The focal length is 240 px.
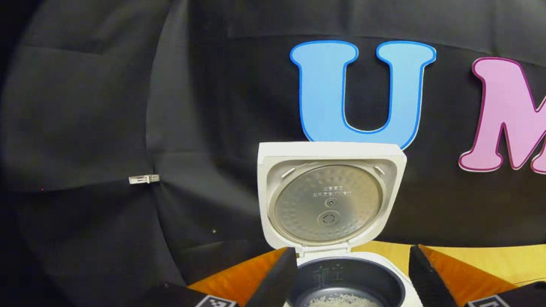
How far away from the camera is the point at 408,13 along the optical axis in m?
0.380

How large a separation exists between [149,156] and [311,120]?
1.721 feet

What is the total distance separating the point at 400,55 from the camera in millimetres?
412

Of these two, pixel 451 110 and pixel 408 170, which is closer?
pixel 451 110

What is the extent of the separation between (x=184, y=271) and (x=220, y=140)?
54.2 cm

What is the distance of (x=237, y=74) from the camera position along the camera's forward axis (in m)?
0.643

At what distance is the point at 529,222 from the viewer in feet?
1.144

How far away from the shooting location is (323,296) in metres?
0.404

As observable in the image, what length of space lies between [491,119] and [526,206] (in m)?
0.322

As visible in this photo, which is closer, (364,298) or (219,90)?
(364,298)

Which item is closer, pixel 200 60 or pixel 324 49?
pixel 324 49

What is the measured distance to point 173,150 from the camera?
736 millimetres

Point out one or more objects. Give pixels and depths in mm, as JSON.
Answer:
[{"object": "pale wooden table", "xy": [519, 261], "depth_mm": 340}]

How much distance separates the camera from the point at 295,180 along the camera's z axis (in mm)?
353

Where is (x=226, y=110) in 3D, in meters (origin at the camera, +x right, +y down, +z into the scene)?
(-0.144, -0.140, 0.697)

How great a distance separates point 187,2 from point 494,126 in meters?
1.034

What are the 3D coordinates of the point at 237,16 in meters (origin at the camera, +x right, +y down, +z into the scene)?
(-0.139, -0.437, 0.595)

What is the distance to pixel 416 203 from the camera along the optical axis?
51.2 cm
